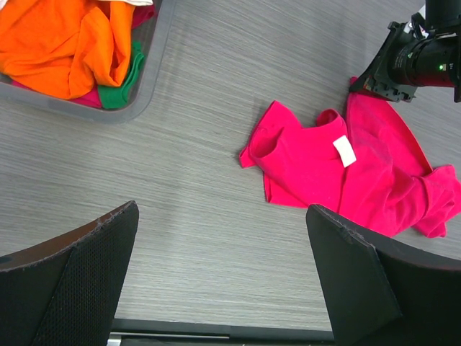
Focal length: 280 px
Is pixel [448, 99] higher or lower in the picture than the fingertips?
higher
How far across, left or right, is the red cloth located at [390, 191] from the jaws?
right by 10.4 inches
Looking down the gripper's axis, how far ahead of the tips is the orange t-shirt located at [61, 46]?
approx. 7.5 inches
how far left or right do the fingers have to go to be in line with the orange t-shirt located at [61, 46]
left by 6.3 inches
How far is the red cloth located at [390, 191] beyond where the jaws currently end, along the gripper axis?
approx. 7.4 inches
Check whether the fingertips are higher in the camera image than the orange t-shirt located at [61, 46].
no
